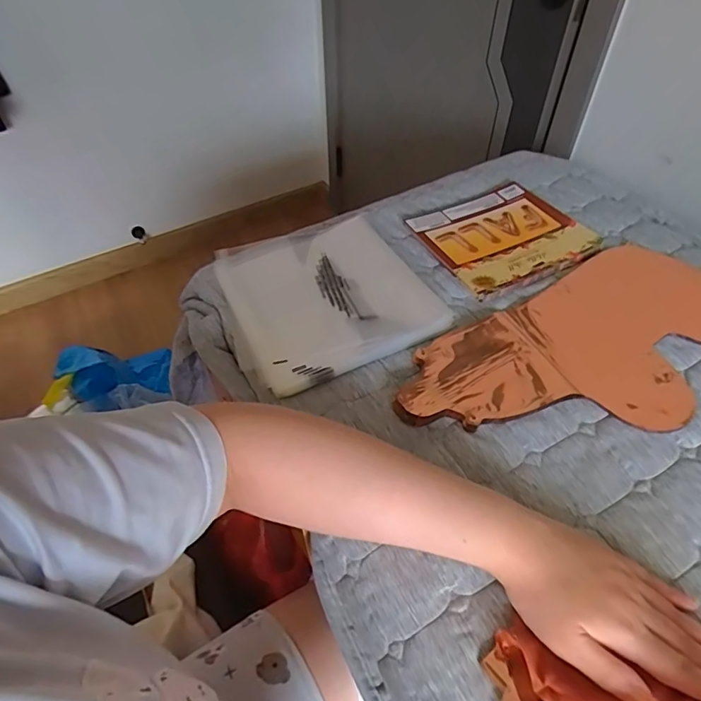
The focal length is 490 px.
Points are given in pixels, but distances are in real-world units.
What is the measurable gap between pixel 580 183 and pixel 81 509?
0.750m

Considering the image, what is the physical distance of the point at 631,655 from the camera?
320mm

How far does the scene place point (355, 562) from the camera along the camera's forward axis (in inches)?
15.88

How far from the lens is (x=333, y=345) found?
1.690 feet

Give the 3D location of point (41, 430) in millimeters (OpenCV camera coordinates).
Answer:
(-174, 45, 277)

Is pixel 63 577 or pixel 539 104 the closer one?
pixel 63 577

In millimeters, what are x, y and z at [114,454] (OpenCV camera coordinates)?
(-144, 63, 302)

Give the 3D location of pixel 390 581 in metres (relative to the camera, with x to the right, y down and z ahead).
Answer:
(0.031, 0.178, 0.379)

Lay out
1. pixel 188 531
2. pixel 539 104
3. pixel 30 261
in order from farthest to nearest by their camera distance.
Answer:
pixel 30 261 → pixel 539 104 → pixel 188 531

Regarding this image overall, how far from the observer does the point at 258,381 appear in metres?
0.490

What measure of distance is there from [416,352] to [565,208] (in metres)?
0.360

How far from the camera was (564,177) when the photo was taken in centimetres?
73.6

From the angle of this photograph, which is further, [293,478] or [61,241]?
[61,241]

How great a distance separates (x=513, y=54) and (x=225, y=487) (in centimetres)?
103.0

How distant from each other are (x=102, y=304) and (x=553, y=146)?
1.387 metres

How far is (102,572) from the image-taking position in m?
0.273

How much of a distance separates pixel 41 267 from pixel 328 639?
4.478ft

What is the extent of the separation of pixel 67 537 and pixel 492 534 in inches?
10.63

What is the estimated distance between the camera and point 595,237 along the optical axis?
0.632 m

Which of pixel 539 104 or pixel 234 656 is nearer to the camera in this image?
pixel 234 656

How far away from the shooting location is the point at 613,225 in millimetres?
658

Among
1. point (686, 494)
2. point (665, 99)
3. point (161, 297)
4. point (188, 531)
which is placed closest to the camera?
point (188, 531)

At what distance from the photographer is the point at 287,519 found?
0.386m
